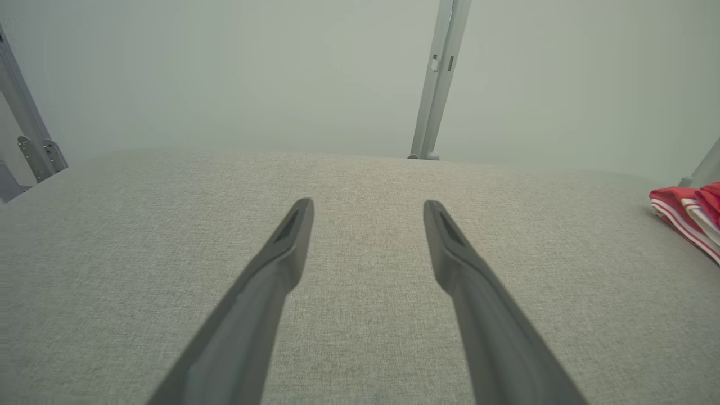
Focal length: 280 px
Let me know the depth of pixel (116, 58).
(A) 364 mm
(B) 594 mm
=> B
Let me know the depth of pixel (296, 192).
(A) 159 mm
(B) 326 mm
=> B
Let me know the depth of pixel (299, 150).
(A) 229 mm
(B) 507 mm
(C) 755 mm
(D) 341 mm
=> C
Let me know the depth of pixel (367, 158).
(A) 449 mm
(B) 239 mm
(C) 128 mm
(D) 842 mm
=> A
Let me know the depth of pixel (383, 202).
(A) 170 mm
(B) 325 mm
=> B
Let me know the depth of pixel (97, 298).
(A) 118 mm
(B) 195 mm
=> B
